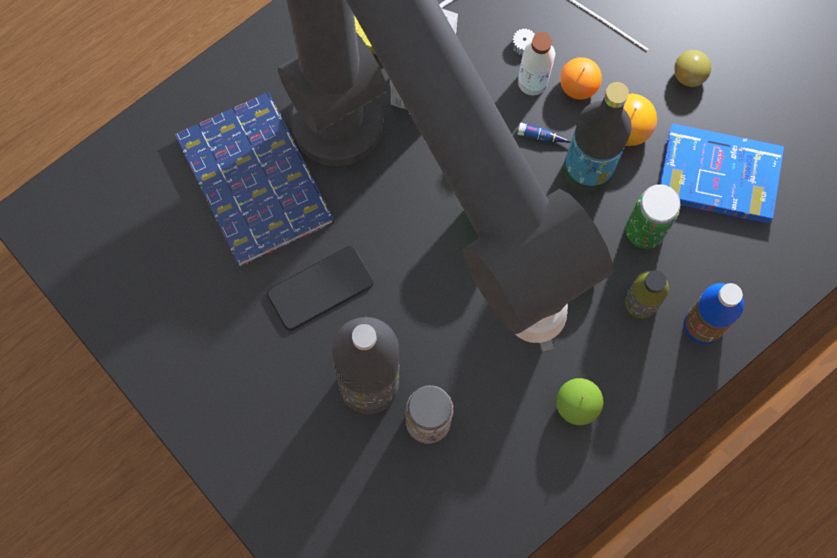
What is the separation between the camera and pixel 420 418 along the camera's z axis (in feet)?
6.142

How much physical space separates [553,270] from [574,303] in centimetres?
66.5

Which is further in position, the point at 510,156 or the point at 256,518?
the point at 256,518

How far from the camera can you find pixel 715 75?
7.043 ft

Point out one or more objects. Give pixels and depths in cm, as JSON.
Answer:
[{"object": "bottle", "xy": [598, 142], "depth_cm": 190.1}]

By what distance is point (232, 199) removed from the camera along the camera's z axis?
2.060 m

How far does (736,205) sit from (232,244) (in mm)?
764

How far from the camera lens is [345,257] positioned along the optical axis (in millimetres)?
2048

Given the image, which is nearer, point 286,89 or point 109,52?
point 286,89

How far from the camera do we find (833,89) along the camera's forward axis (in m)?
2.143

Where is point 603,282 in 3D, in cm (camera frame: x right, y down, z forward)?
(27.9, 0.6, 205.2)

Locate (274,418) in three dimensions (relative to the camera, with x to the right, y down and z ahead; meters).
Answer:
(-0.211, 0.204, 1.988)

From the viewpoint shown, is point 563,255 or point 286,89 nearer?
point 563,255

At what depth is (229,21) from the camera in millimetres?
2927

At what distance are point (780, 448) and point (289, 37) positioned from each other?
1287mm

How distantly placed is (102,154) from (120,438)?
779mm

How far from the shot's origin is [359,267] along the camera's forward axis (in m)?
2.044

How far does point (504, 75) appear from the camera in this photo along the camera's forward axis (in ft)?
7.026
